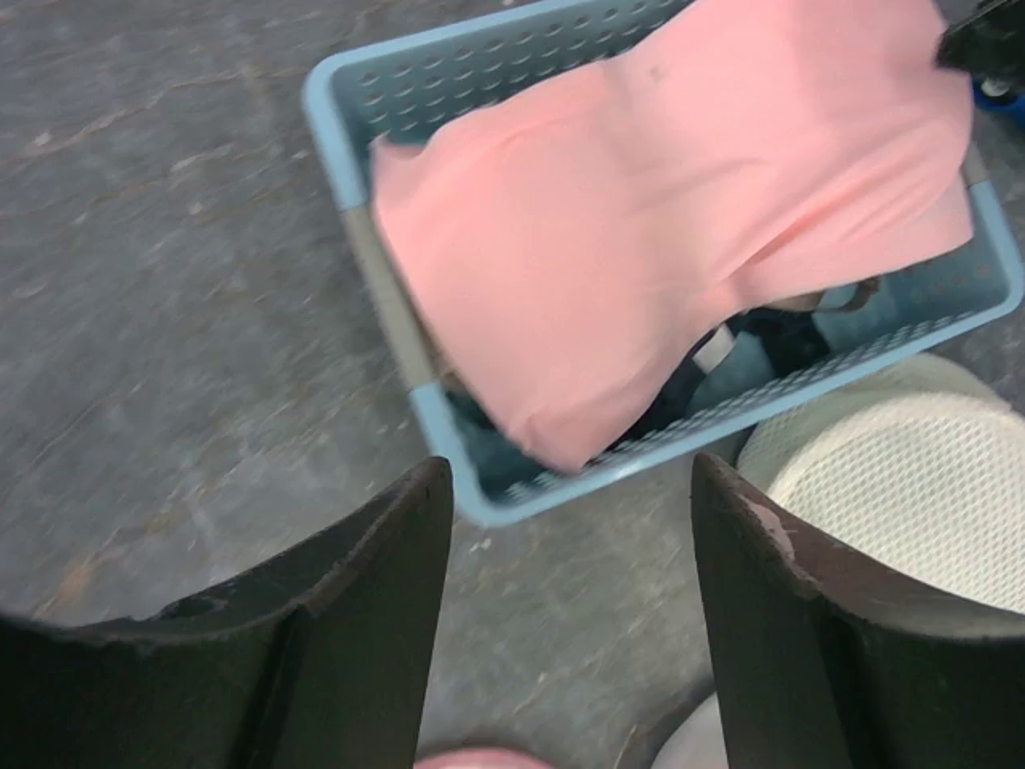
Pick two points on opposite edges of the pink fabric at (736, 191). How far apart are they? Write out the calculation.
Actual size ≈ 26.2 cm
Opposite edges: (430, 326), (968, 90)
Size in the image = sqrt((968 - 430)^2 + (326 - 90)^2) = 587 px
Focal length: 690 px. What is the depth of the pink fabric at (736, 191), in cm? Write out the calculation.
Depth = focal length * actual size / size in the image = 690 * 26.2 / 587 = 30.8 cm
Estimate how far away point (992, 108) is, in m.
0.441
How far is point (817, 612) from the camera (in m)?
0.072
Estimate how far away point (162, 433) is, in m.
0.339
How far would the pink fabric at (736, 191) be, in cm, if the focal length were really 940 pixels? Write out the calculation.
Depth = focal length * actual size / size in the image = 940 * 26.2 / 587 = 42.0 cm
